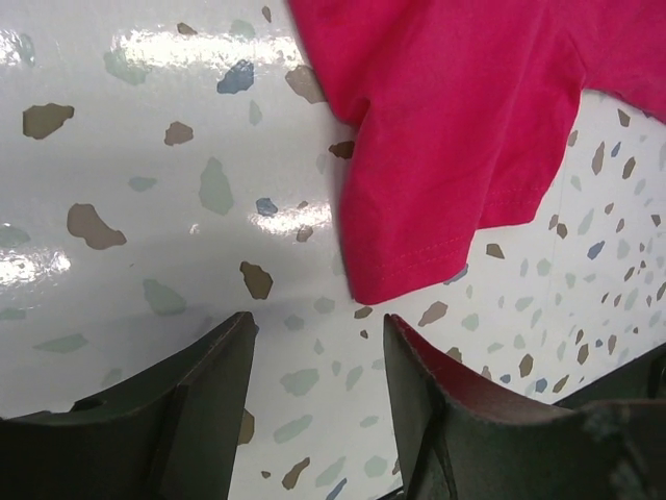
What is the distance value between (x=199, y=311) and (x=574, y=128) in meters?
0.23

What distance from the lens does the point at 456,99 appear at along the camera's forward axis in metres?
0.17

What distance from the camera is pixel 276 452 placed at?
0.20 m

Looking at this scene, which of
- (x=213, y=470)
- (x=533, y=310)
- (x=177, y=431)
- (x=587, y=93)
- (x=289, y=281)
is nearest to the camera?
(x=177, y=431)

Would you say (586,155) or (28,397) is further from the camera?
(586,155)

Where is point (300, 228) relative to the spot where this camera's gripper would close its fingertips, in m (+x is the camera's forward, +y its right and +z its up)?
(0.025, -0.009, 0.035)

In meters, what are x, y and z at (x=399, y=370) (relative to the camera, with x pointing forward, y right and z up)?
(0.107, 0.016, -0.031)

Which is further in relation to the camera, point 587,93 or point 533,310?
point 533,310

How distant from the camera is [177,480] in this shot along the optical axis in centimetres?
7.4

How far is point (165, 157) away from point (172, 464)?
105 mm

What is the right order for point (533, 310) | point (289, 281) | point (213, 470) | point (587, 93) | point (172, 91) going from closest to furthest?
point (213, 470) < point (172, 91) < point (289, 281) < point (587, 93) < point (533, 310)

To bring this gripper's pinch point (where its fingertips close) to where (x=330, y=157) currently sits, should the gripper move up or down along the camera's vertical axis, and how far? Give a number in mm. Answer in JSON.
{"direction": "up", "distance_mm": 65}

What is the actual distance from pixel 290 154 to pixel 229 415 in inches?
3.94

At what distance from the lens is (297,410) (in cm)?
19.9

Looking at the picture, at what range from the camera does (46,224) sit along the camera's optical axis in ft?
0.43

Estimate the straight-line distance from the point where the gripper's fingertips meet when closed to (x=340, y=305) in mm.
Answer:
47

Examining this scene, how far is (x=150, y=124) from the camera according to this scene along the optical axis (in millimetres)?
137

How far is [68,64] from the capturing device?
12.2cm

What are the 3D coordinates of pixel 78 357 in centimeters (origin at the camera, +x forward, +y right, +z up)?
(14.5, -9.5, -3.8)

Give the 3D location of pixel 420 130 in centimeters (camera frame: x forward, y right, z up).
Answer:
(16.8, 3.4, 5.1)

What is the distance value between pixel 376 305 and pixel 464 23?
130 mm

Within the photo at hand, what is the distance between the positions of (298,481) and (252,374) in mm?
74

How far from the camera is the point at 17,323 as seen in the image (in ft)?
0.44

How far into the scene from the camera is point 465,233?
19.6cm

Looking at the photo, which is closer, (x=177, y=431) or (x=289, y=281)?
(x=177, y=431)

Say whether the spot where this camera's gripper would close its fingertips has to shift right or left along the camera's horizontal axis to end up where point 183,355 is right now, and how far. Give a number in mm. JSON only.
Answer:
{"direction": "left", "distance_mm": 30}

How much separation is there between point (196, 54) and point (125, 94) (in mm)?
27
